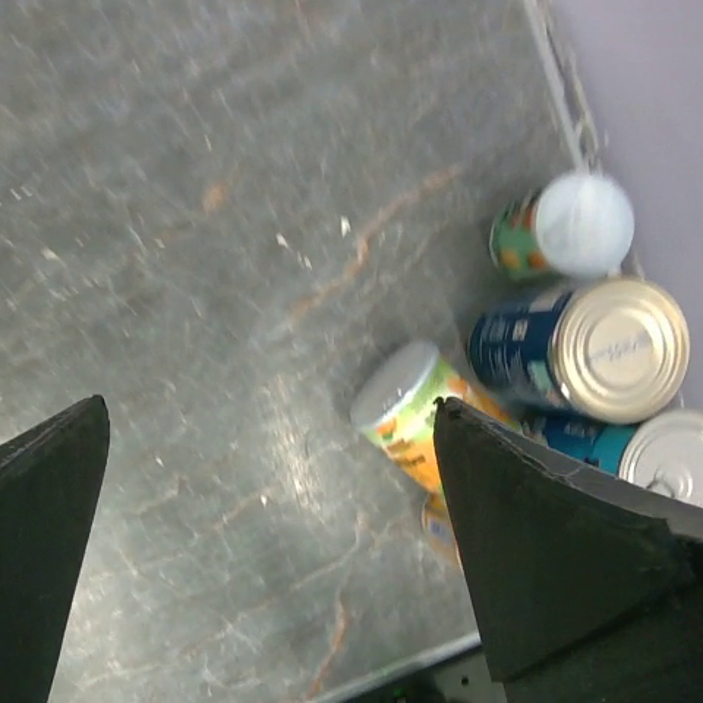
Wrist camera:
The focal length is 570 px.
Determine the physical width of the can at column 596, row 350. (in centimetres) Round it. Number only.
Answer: 7
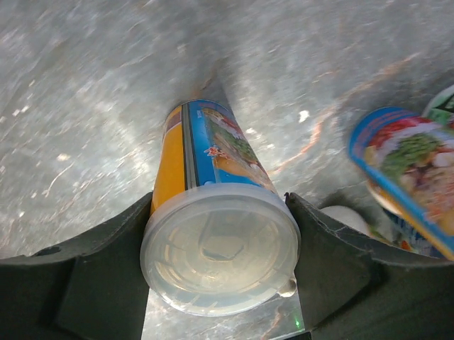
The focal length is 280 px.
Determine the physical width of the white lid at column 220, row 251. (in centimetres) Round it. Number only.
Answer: 6
